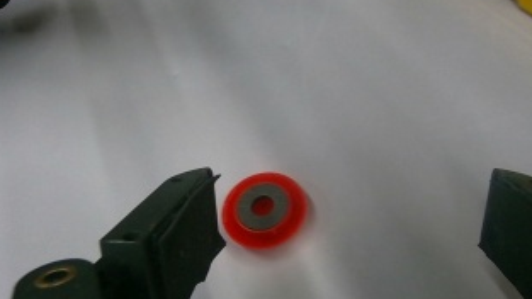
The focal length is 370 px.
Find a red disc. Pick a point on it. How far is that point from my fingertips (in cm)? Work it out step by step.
Where the fingertips would meet: pixel (349, 203), depth: about 11.2 cm
Red disc: pixel (264, 204), depth: about 12.7 cm
Ahead = object depth - fingertip depth = 12.7 - 11.2 = 1.5 cm
Right of the fingertips: about -2.8 cm
Down from the fingertips: about 0.1 cm
Straight-line distance = sqrt(ahead^2 + right^2 + down^2) = sqrt(1.5^2 + (-2.8)^2 + 0.1^2) = 3.2 cm
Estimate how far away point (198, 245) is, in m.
0.085
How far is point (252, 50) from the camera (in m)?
0.181
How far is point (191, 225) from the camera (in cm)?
8.0
